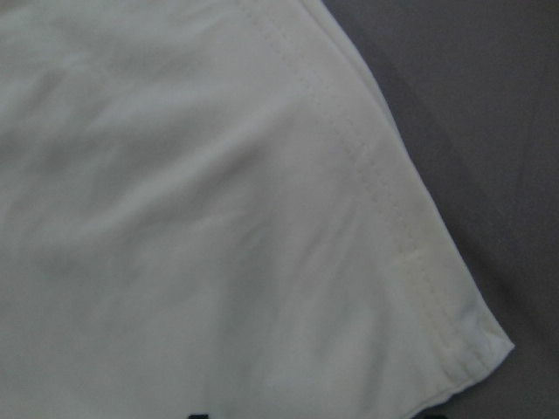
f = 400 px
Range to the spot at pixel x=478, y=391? Around 0.146 m
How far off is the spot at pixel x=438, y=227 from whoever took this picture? Around 0.142 m
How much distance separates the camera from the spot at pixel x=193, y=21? Around 0.153 m
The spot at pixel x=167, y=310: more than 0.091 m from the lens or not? Yes
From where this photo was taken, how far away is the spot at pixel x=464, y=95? Around 0.149 m
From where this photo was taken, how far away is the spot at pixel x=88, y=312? Around 0.152 m
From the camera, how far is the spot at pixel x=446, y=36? Around 0.150 m
